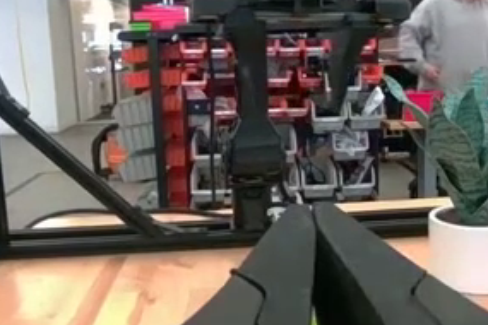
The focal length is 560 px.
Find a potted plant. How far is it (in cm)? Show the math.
Location: (470, 153)
Endpoints: (465, 89), (483, 294)
Size in the image = sqrt((483 - 465)^2 + (294 - 89)^2) = 206 px
True size: about 21.8 cm
Distance = focal length * true size / size in the image = 560 * 21.8 / 206 = 59.3 cm
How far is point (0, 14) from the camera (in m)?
4.808
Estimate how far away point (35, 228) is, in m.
0.836
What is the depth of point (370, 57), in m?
2.296
